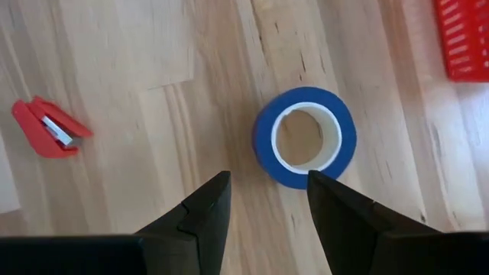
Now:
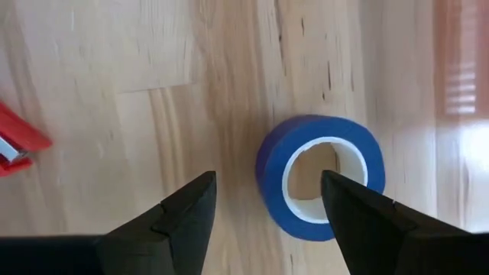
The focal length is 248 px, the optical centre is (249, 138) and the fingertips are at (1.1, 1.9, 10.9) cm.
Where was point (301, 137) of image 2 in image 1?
[282, 105]
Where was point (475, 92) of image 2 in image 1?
[427, 61]
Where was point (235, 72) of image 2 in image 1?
[228, 67]
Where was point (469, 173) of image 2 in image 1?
[437, 131]
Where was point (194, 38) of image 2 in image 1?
[194, 45]
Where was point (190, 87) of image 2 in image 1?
[195, 81]
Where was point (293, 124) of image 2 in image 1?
[276, 98]
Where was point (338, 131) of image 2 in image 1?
[311, 97]
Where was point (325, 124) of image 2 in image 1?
[300, 93]
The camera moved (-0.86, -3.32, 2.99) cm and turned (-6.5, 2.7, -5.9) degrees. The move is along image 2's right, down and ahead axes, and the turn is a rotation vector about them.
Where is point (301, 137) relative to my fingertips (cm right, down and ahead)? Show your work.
Same point in image 1: (282, 105)
Lens distortion: small
Without the rotation = (282, 105) rotated by (6.5, -2.7, 5.9) degrees = (275, 79)
Disparity in y = 79 − 137 = -58 px
Pixels from centre = 79 − 138 = -59 px
Depth = (focal length × move down − pixels from centre × move ahead) / disparity = (248 × (-3.32) − (-59) × 2.99) / (-58) = (-823.36 − (-176.41)) / (-58) = -646.95 / (-58) = 11.2 cm
Right of the camera = (x − centre x) × depth / focal length = (301 − 249) × 11.2 / 248 = 2.3 cm
Down from the camera = (y − centre y) × depth / focal length = (137 − 138) × 11.2 / 248 = 0.0 cm
Offset = (right, down, depth) − fingertips = (2.3, 0.0, 11.2) − (1.1, 1.9, 10.9) = (1.2, -1.9, 0.3) cm
Would the fingertips close on that exact spot? maybe
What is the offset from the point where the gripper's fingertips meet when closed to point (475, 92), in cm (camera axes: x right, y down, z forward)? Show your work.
Same point in image 1: (427, 61)
Lens distortion: small
Without the rotation = (427, 61) rotated by (6.5, -2.7, 5.9) degrees = (424, 51)
Disparity in x = 424 − 475 = -51 px
Pixels from centre = 424 − 249 = 175 px
Depth = (focal length × move right − pixels from centre × move ahead) / disparity = (248 × (-0.86) − 175 × 2.99) / (-51) = (-213.28 − 523.25) / (-51) = -736.53 / (-51) = 14.4 cm
Right of the camera = (x − centre x) × depth / focal length = (475 − 249) × 14.4 / 248 = 13.1 cm
Down from the camera = (y − centre y) × depth / focal length = (92 − 138) × 14.4 / 248 = -2.7 cm
Offset = (right, down, depth) − fingertips = (13.1, -2.7, 14.4) − (1.1, 1.9, 10.9) = (12.0, -4.6, 3.5) cm
Would the fingertips close on that exact spot? no
